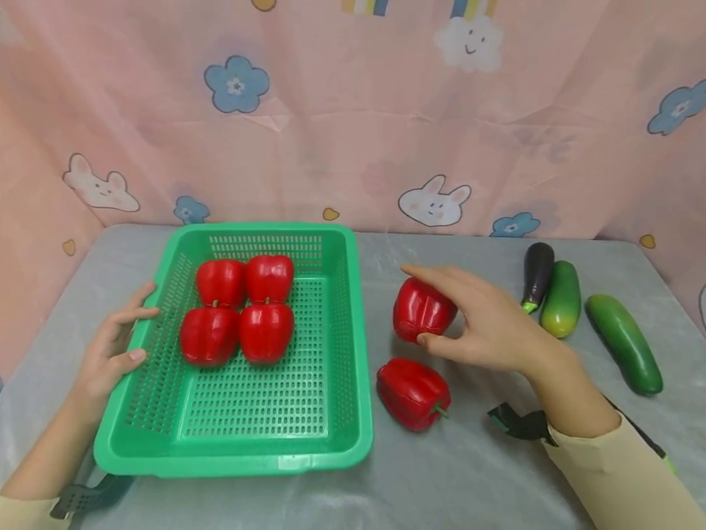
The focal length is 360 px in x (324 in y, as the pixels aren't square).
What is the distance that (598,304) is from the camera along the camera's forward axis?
22.20 inches

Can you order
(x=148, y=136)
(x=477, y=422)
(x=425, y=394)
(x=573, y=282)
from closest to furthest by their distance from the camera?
(x=425, y=394) < (x=477, y=422) < (x=148, y=136) < (x=573, y=282)

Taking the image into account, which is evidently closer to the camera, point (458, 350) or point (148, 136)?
point (458, 350)

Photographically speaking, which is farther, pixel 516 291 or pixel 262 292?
pixel 516 291

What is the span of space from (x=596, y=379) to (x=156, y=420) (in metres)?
0.57

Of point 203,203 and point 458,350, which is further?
point 203,203

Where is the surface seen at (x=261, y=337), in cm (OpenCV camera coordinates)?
(-11.7, 10.3, 45.0)

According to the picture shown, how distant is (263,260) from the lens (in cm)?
52.5

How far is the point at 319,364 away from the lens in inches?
19.57

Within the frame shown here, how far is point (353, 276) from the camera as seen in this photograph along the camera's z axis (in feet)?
1.54

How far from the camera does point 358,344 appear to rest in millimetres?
413

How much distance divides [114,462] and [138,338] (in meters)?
0.14

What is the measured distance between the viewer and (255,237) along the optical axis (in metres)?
0.54

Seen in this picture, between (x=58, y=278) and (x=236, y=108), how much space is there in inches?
16.17

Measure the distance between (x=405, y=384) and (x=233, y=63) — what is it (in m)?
0.50

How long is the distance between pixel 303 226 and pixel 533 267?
0.40 m

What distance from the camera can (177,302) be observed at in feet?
1.54

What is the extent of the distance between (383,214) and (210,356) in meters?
0.39

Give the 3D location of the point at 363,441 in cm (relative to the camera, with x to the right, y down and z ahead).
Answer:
(1.0, 19.1, 34.9)

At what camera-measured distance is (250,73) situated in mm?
475

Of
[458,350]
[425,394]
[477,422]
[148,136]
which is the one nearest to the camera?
[458,350]

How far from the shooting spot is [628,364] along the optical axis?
0.51 m

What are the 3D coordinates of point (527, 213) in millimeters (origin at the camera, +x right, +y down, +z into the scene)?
(314, -102, 658)
